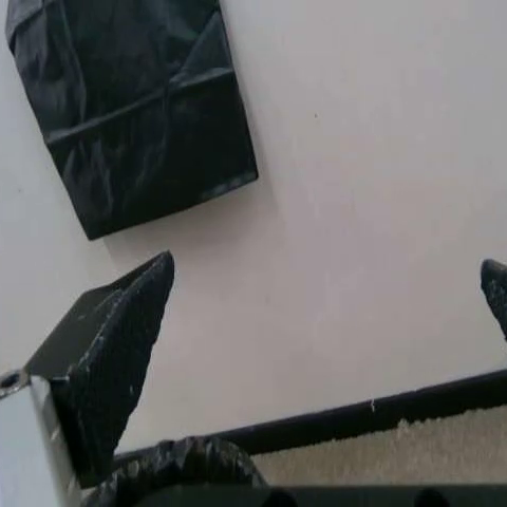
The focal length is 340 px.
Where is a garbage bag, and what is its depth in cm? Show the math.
Pixel: (131, 85)
Edge pixels: (39, 123), (230, 61)
Span in pixels = sqrt((230 - 39)^2 + (123 - 61)^2) = 201 px
Real span ≈ 29.2 cm
Distance = focal length * real span / span in pixels = 340 * 29.2 / 201 = 49.4 cm
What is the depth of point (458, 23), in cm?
43.6
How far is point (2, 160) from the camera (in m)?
0.55
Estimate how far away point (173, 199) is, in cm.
48.6
